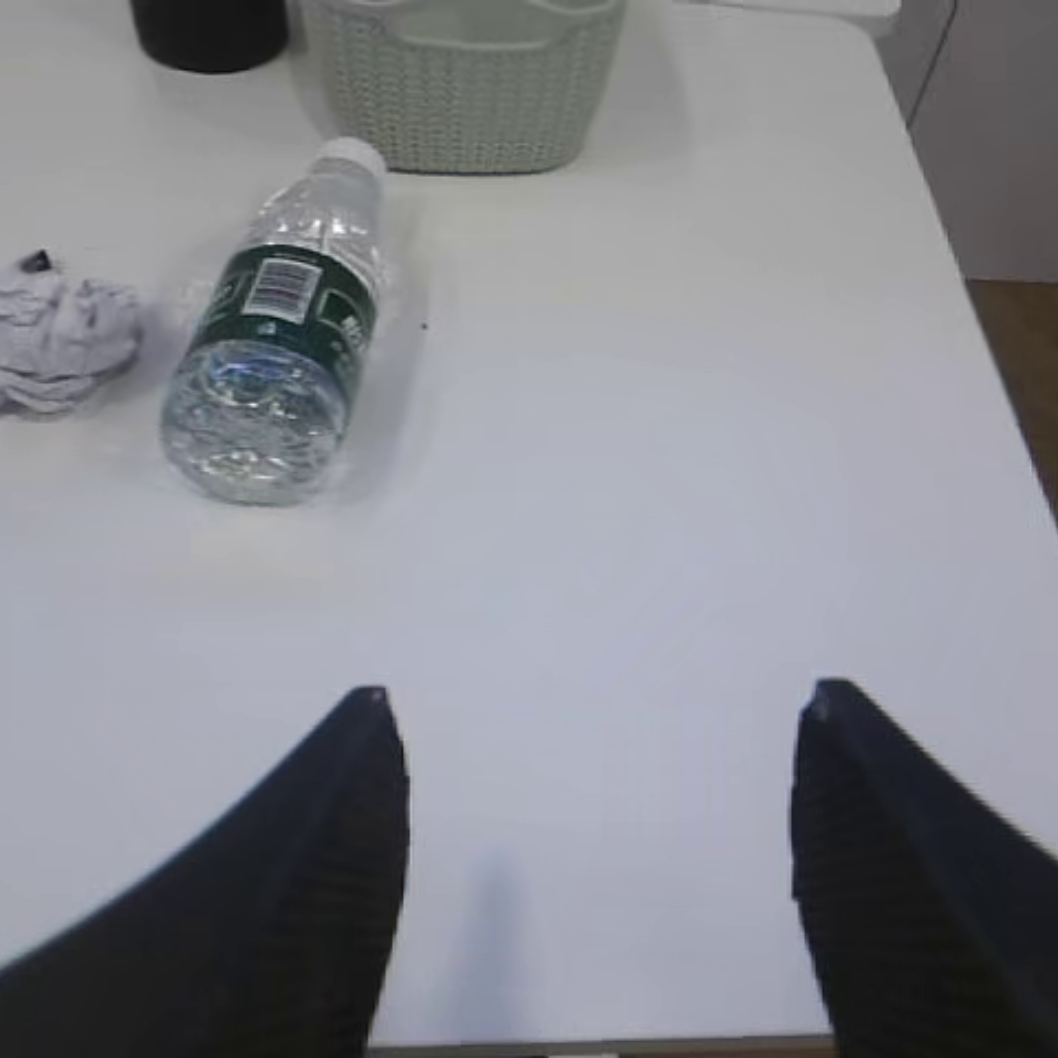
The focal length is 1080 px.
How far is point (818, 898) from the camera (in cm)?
10.9
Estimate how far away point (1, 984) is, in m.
0.067
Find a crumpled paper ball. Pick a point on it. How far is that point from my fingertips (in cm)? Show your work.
Where the fingertips would meet: pixel (596, 714), depth ≈ 12.1 cm
Crumpled paper ball: pixel (25, 336), depth ≈ 38.8 cm
Ahead = object depth − fingertip depth = 38.8 − 12.1 = 26.7 cm
Right of the fingertips ≈ -20.6 cm
Down from the fingertips ≈ -7.9 cm
Straight-line distance = √(ahead² + right² + down²) = √(26.7² + (-20.6)² + (-7.9)²) = 34.6 cm
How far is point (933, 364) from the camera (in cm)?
50.0
